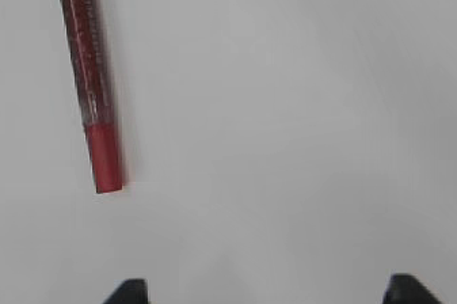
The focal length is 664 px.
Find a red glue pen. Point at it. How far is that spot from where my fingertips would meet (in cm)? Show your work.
Where the fingertips would meet: pixel (262, 295), depth ≈ 12.1 cm
Red glue pen: pixel (88, 53), depth ≈ 31.1 cm
Ahead = object depth − fingertip depth = 31.1 − 12.1 = 19.0 cm
Right of the fingertips ≈ -8.3 cm
Down from the fingertips ≈ -7.3 cm
Straight-line distance = √(ahead² + right² + down²) = √(19.0² + (-8.3)² + (-7.3)²) = 22.0 cm
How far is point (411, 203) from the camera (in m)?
0.30
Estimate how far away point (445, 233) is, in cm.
29.6
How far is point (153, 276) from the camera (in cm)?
32.6
